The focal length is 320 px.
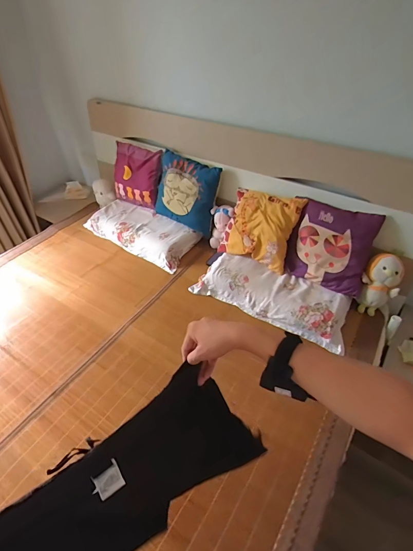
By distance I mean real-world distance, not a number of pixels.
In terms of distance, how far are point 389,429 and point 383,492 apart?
1016 millimetres

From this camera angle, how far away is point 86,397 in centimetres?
107.9

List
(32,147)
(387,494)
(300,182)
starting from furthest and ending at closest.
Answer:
(32,147), (300,182), (387,494)

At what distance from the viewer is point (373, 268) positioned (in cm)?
125.6

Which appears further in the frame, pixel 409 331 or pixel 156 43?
pixel 156 43

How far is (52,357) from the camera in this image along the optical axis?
1.188m

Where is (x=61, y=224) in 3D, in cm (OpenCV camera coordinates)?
(-85.7, -30.0, 188.1)

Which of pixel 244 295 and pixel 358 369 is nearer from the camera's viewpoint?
pixel 358 369

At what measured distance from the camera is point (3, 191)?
1.912 metres

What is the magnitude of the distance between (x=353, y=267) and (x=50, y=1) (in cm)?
194.3

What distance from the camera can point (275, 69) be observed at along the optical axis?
1.340m

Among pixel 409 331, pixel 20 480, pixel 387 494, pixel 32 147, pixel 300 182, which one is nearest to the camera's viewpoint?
pixel 20 480

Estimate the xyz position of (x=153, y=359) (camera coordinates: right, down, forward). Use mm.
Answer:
(-198, 312, 1185)

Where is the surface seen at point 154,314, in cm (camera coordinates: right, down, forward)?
(-22.0, 16.3, 133.7)

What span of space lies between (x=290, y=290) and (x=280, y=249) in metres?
0.184

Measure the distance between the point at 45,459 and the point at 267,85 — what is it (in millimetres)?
1646

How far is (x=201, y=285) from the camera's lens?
1.424 m

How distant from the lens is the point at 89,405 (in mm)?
1057

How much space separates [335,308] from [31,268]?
143.8cm

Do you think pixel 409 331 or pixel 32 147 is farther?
pixel 32 147

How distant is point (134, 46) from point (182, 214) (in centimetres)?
85.5

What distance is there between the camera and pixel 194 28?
1331mm

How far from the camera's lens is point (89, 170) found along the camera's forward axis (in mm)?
2161
